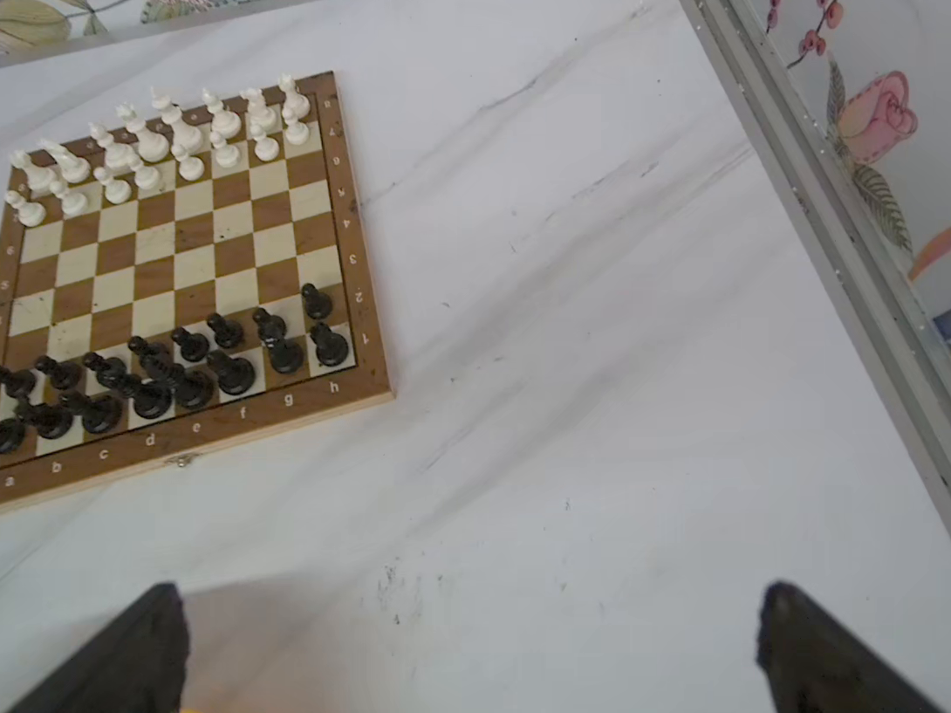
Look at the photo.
| end effector to the board @ (187, 259) axial | 11 inches |
| the board @ (187, 259) side relative to gripper (left/right) | Left |
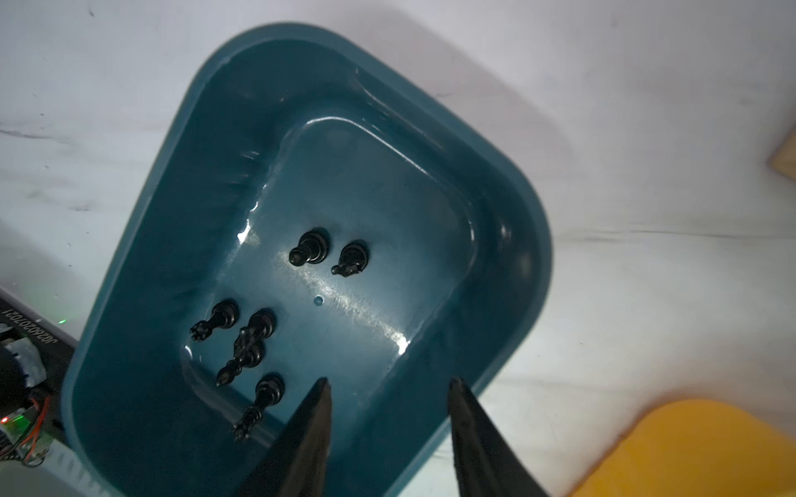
| the teal tray @ (530, 240) side relative to gripper (left/right) | Right |
